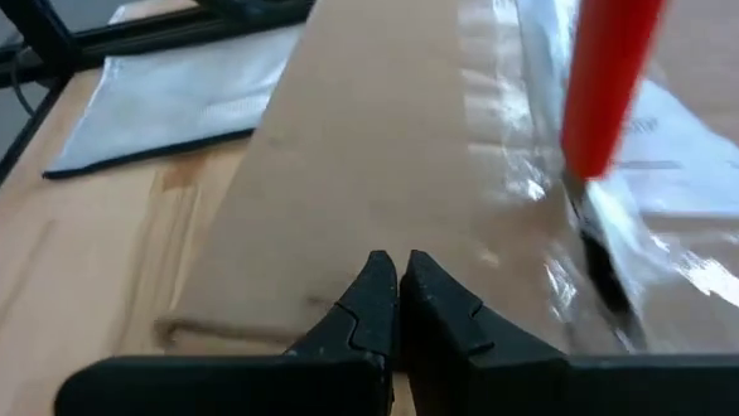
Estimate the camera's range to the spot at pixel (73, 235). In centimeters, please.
Around 30.7 centimeters.
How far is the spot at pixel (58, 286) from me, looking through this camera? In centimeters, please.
About 27.8 centimeters.
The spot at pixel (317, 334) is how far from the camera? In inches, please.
About 2.5 inches from the camera.
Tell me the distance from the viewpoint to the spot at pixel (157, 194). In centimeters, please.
32.1 centimeters from the camera.
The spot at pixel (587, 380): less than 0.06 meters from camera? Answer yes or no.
Yes.
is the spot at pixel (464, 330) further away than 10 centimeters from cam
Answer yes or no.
No.
